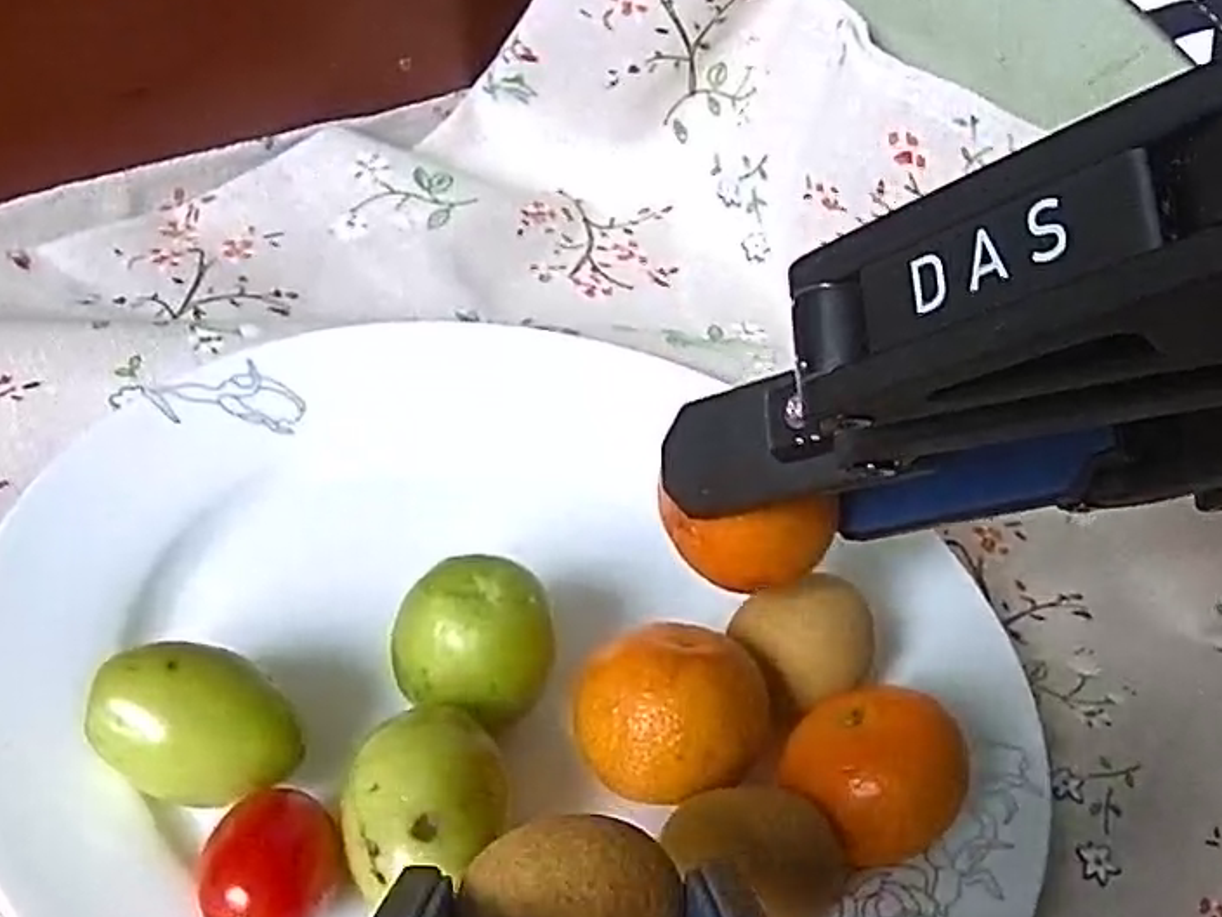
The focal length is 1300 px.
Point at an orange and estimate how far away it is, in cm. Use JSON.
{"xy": [667, 712], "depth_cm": 21.3}
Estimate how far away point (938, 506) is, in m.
0.20
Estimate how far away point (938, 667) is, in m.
0.26
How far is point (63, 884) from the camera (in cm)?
18.6
